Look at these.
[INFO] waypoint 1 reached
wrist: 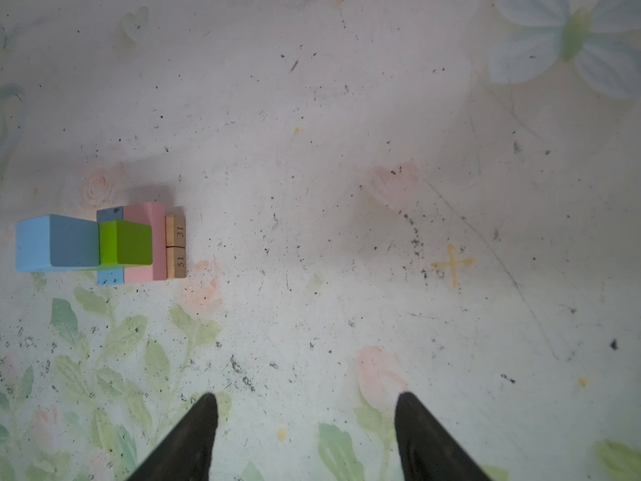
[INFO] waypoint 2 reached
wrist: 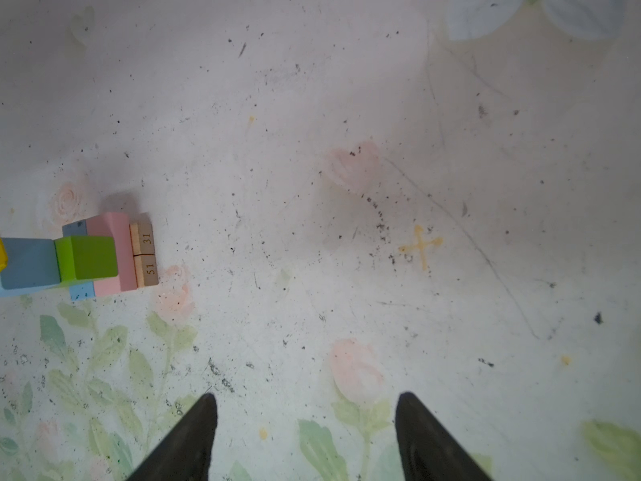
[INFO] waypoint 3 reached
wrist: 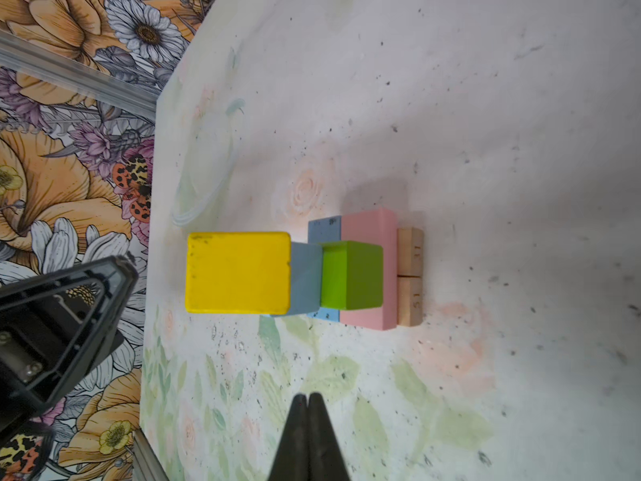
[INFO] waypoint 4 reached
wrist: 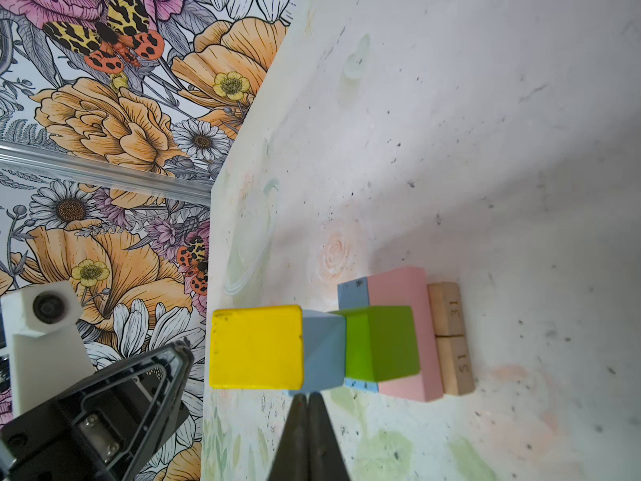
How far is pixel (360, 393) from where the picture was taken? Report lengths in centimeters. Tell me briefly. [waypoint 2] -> Pixel (360, 393) appears at a camera distance of 18.1cm.
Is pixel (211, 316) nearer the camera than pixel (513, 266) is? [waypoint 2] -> No.
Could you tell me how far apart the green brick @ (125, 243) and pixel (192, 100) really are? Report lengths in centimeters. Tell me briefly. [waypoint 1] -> Between the green brick @ (125, 243) and pixel (192, 100), the distance is 13.7cm.
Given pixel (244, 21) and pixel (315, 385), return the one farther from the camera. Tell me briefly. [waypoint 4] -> Depth comparison of pixel (244, 21) and pixel (315, 385): the farther is pixel (244, 21).
